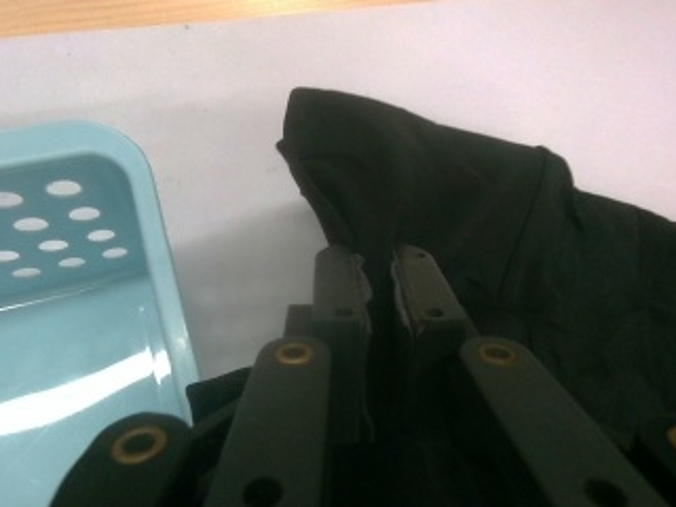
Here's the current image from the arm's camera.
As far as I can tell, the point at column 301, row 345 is 2.9 inches from the camera.
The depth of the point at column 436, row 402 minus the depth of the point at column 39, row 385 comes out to -3.2 inches.
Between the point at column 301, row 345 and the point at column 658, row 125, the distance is 11.5 inches.
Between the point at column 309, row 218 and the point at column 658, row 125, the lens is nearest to the point at column 309, row 218.
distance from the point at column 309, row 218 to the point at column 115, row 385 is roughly 4.1 inches
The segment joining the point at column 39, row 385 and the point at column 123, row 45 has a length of 6.2 inches.
